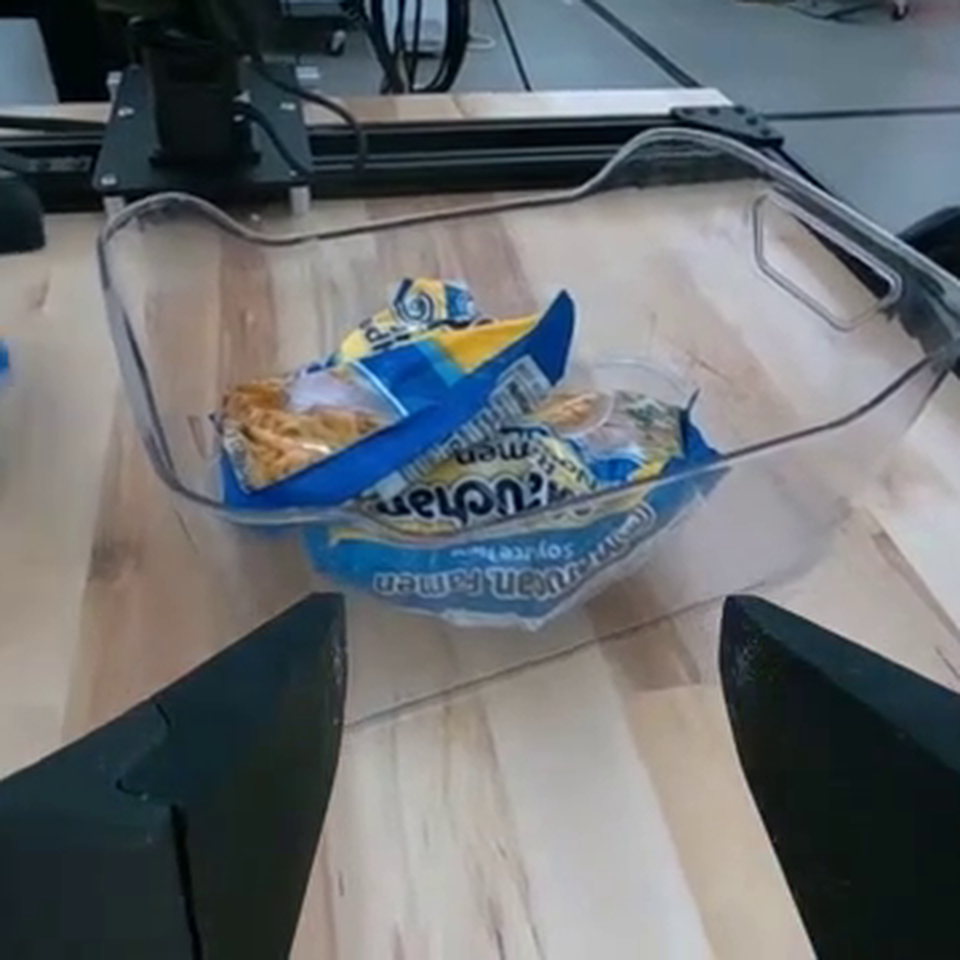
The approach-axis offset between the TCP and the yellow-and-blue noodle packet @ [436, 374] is 6.6 in.
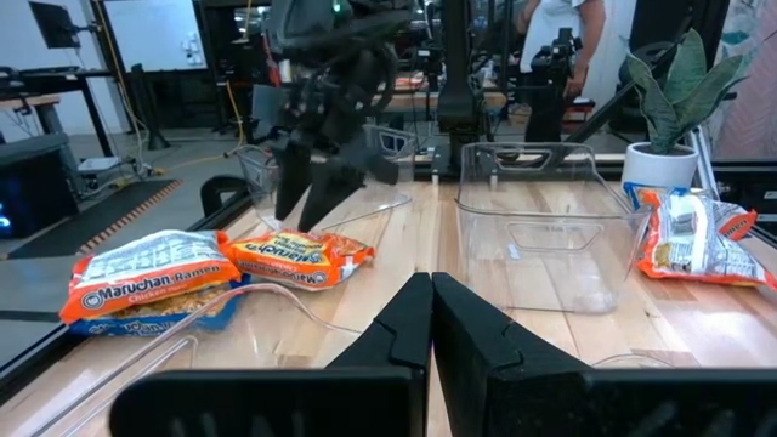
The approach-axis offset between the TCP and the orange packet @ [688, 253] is 10.9 in.
